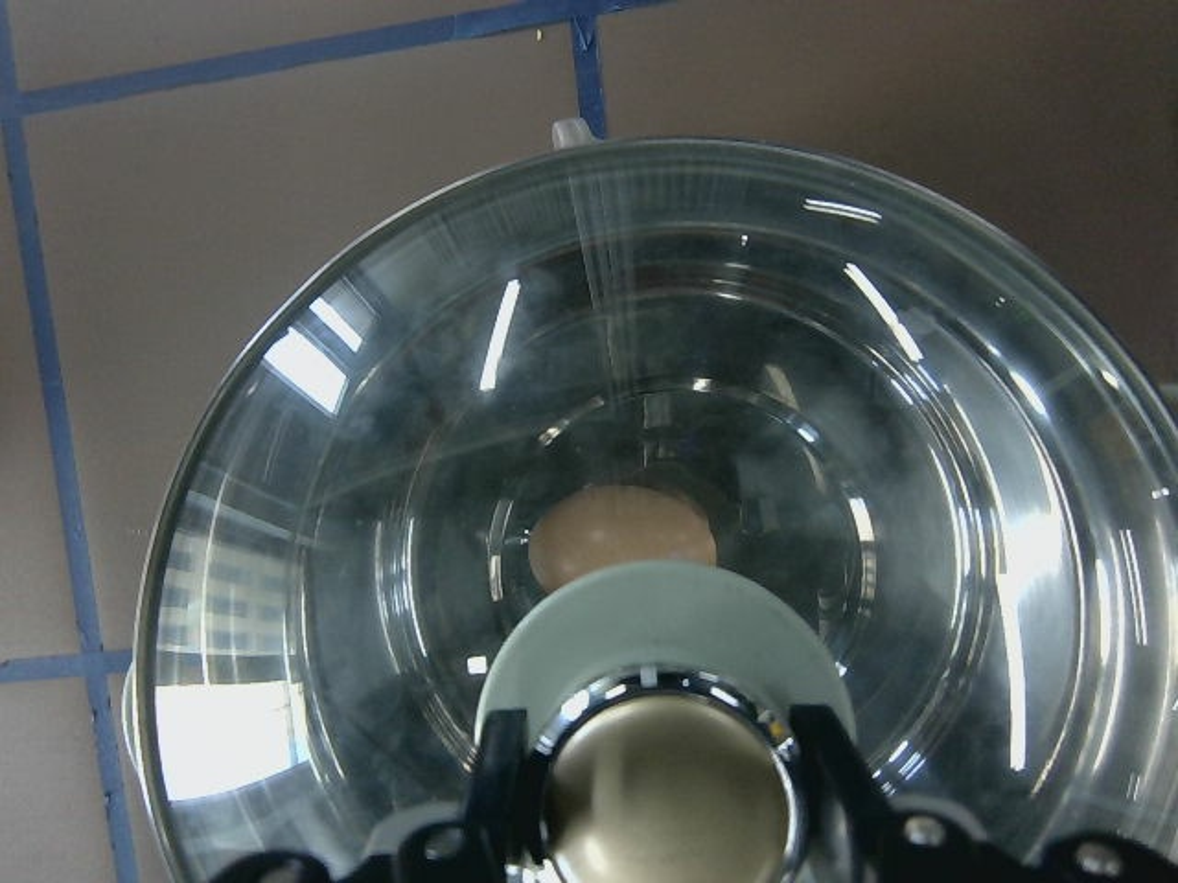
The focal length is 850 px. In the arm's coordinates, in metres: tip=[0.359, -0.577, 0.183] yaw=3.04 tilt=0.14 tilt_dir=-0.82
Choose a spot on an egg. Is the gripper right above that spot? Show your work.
Egg: at (602, 525)
Going straight down, the gripper lands at: (657, 755)
Error right in the picture ≈ -0.022 m
Error up in the picture ≈ 0.030 m
Picture right, in the arm's axes = (cos(yaw), sin(yaw)) = (cos(3.04), sin(3.04)) = (-0.995, 0.101)
Picture up, in the arm's axes = (-sin(yaw), cos(yaw)) = (-0.101, -0.995)
Move = error right × picture right + error up × picture up = -0.022 × (-0.995, 0.101) + 0.030 × (-0.101, -0.995) = (0.019, -0.032) m
New position = tip + move = (0.359, -0.577) + (0.019, -0.032) = (0.378, -0.609) m
Length of the move = √(0.019² + (-0.032)²) = 0.037 m
Lined up (within 0.02 m)? 0.037 ≥ 0.02, so no
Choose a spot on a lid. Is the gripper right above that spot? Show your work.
Lid: at (766, 348)
Going straight down, the gripper lands at: (657, 755)
Error right in the picture ≈ 0.031 m
Error up in the picture ≈ 0.087 m
Picture right, in the arm's axes = (cos(yaw), sin(yaw)) = (cos(3.04), sin(3.04)) = (-0.995, 0.101)
Picture up, in the arm's axes = (-sin(yaw), cos(yaw)) = (-0.101, -0.995)
Move = error right × picture right + error up × picture up = 0.031 × (-0.995, 0.101) + 0.087 × (-0.101, -0.995) = (-0.040, -0.083) m
New position = tip + move = (0.359, -0.577) + (-0.040, -0.083) = (0.319, -0.660) m
Length of the move = √((-0.040)² + (-0.083)²) = 0.092 m
Lined up (within 0.02 m)? 0.092 ≥ 0.02, so no
